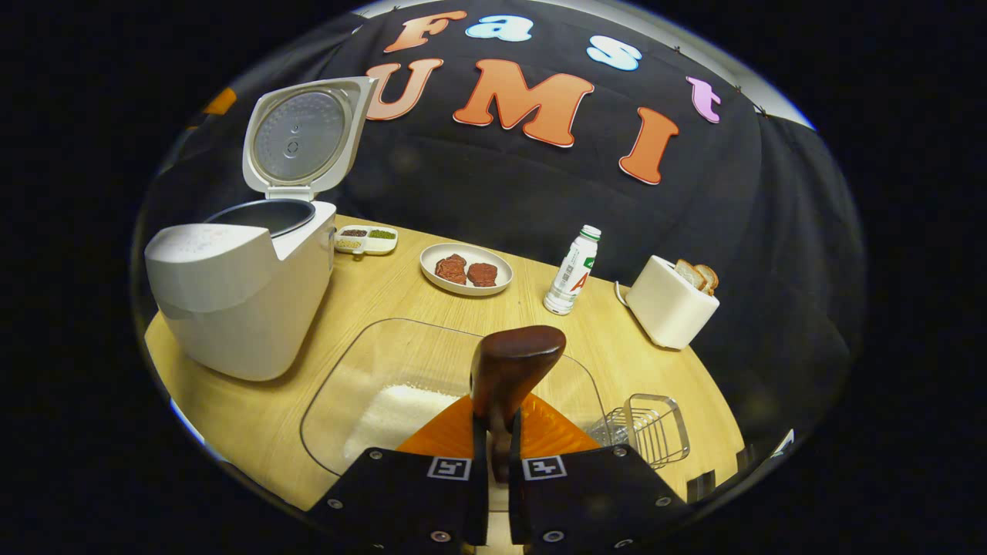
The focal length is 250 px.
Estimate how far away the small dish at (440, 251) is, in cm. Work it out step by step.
Physical size ≈ 20.8 cm
Edge pixels: (420, 260), (511, 278)
Size in the image = √((511 - 420)² + (278 - 260)²) = 93 px
Distance from the camera = focal length × physical size / size in the image = 250 × 20.8 / 93 = 55.9 cm
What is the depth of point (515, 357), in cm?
7.7
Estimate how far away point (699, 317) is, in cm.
38.7
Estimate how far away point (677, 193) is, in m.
0.622
